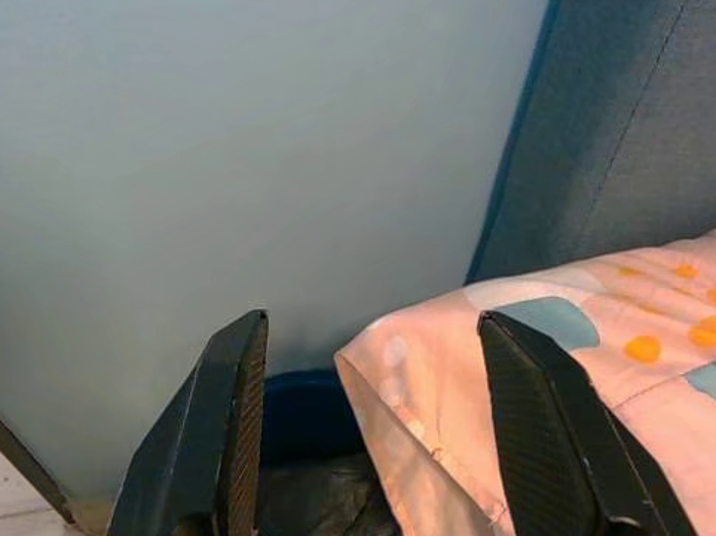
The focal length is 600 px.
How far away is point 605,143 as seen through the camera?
325mm

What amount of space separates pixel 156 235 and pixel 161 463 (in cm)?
37.1

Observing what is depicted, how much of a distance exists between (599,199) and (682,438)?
15.0 centimetres

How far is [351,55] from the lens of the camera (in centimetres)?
34.8

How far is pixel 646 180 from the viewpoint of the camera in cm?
34.0

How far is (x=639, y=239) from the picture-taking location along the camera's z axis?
14.93 inches

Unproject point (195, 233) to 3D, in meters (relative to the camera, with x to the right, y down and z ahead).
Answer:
(-0.117, -0.024, 0.427)

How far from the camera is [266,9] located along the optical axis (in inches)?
12.37

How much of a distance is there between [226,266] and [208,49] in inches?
7.16

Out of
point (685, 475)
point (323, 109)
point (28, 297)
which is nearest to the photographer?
point (685, 475)

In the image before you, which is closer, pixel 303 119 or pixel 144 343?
pixel 303 119

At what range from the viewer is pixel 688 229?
381 millimetres

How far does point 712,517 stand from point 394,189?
27.9 cm

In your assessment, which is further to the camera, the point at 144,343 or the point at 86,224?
the point at 144,343

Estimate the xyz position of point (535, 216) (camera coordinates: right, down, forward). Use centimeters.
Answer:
(11.6, -3.4, 40.5)

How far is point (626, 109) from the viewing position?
0.306 m

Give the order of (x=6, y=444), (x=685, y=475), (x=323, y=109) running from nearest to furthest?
(x=685, y=475), (x=323, y=109), (x=6, y=444)

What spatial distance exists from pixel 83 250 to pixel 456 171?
271mm

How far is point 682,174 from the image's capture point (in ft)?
1.118

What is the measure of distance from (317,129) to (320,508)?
391mm

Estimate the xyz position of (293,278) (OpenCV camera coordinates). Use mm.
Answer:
(-53, 8, 489)

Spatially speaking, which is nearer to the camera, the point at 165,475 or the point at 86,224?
the point at 165,475

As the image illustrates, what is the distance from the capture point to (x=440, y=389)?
0.997ft
